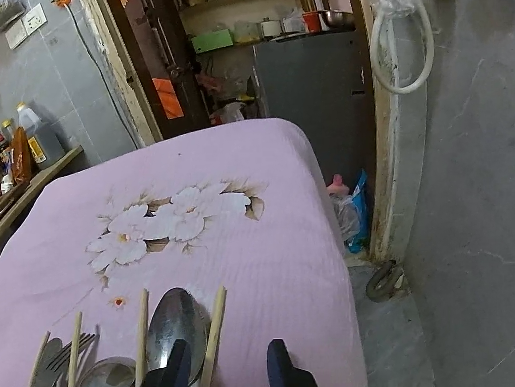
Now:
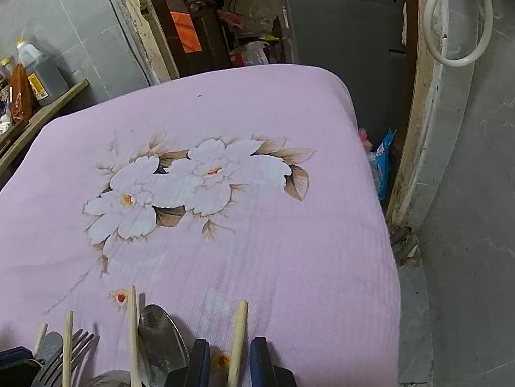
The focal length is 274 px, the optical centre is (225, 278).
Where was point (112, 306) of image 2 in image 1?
[111, 309]
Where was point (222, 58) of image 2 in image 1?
[201, 121]
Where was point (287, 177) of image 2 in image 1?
[247, 206]
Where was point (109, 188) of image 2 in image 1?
[108, 231]
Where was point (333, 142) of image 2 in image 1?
[284, 175]
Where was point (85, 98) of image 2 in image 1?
[80, 162]
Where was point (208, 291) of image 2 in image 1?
[187, 289]
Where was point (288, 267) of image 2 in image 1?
[248, 265]
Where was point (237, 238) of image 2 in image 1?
[209, 251]
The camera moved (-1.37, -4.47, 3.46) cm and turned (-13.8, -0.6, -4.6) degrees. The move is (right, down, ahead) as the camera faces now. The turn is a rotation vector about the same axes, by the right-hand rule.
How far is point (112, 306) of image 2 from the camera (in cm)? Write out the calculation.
In image 1: (111, 309)
Lens distortion: too large to triangulate
Estimated depth ≈ 15.2 cm
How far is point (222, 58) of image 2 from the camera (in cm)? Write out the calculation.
In image 1: (201, 121)
Lens distortion: too large to triangulate
Estimated depth ≈ 108.7 cm
